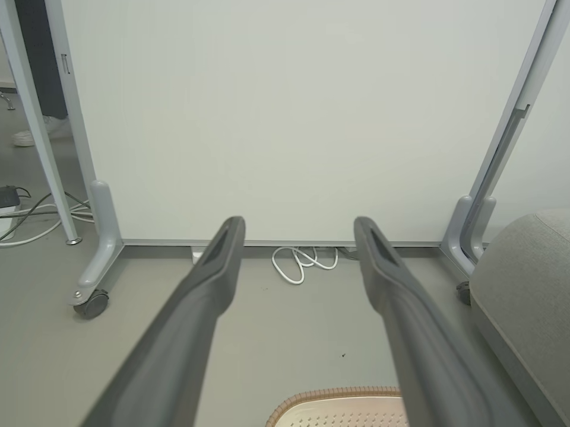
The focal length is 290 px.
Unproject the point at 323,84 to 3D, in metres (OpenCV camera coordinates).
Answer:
(0.083, -0.272, 0.595)

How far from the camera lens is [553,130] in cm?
66.5

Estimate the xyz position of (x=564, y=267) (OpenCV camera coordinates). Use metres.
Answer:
(0.443, 0.087, 0.411)

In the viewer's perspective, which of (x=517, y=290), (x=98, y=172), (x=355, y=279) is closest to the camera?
(x=517, y=290)

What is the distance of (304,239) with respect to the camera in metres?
0.804

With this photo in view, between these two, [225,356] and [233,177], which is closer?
[225,356]

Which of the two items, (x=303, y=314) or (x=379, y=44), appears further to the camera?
(x=303, y=314)

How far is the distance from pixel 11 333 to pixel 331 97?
82.3 centimetres

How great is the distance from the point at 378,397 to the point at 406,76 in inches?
23.72

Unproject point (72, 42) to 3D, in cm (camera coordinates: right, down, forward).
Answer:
(-39.4, -31.6, 53.7)

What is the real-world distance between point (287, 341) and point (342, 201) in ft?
1.179

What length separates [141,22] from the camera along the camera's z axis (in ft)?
1.726

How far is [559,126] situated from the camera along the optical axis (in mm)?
661

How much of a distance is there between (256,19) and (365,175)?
41.3cm

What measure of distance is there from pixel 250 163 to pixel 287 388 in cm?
47.0

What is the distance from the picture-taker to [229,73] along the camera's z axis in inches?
22.75

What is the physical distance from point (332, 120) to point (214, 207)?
35.6 centimetres

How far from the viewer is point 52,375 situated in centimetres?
54.1

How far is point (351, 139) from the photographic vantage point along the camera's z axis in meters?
0.660

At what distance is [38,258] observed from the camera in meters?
0.799

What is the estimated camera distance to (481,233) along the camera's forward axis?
0.813 m

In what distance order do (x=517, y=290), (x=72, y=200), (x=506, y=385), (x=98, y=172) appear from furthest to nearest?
(x=72, y=200) > (x=98, y=172) > (x=506, y=385) > (x=517, y=290)

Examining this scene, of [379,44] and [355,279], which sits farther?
[355,279]
